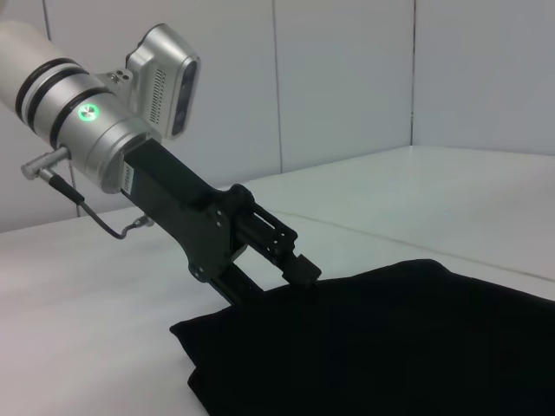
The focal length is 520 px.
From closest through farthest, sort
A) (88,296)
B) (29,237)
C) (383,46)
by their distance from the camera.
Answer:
(88,296), (29,237), (383,46)

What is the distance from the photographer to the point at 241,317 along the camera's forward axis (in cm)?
41.2

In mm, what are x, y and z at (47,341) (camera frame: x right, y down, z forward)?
(-181, 102, 409)

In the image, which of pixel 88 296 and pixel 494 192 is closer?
pixel 88 296

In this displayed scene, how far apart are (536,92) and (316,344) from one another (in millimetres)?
856

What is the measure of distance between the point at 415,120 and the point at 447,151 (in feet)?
0.376

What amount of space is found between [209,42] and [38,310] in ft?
1.871

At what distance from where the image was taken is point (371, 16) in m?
1.100

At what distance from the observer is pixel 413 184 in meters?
0.878

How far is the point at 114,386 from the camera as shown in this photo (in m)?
0.341

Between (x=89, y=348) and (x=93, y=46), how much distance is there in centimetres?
53.4

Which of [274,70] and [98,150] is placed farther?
[274,70]

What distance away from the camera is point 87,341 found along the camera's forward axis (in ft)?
1.325

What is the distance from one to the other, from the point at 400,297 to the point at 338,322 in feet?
0.209

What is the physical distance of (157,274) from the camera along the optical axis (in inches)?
21.07

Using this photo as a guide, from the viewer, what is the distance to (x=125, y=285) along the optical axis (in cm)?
51.1

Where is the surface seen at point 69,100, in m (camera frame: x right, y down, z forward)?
(-0.156, -0.079, 0.388)

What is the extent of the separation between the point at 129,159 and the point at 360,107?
2.674ft

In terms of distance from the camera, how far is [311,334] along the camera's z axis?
38.2cm

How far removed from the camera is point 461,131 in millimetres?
1151

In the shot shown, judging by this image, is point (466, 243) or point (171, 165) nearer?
point (171, 165)

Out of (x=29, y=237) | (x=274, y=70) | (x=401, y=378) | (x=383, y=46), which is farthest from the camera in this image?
(x=383, y=46)

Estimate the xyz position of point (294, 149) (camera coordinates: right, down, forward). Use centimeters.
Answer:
(2.3, -11.9, 104.6)
